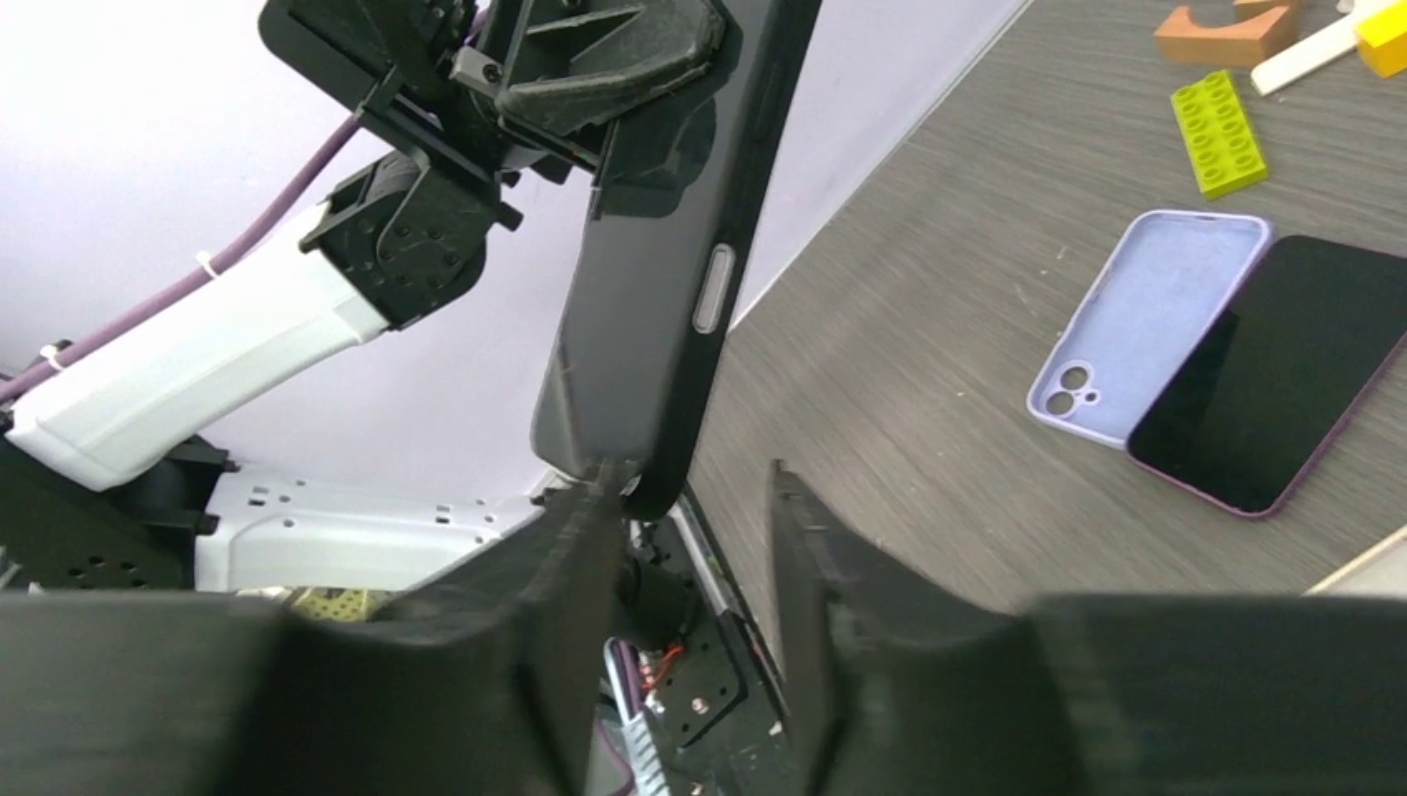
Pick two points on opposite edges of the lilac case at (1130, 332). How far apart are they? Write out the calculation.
Real size: about 15.7 cm
Edges: (1062, 428), (1217, 212)
Size in pixels = sqrt((1217 - 1062)^2 + (428 - 212)^2) = 266 px
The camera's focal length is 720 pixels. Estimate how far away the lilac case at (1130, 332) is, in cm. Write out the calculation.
Depth = focal length * real size / size in pixels = 720 * 15.7 / 266 = 42.5 cm
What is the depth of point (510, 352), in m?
0.756
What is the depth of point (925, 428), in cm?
49.9
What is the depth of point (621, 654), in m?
0.586
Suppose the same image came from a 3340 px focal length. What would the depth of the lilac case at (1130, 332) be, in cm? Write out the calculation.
Depth = focal length * real size / size in pixels = 3340 * 15.7 / 266 = 197.1 cm
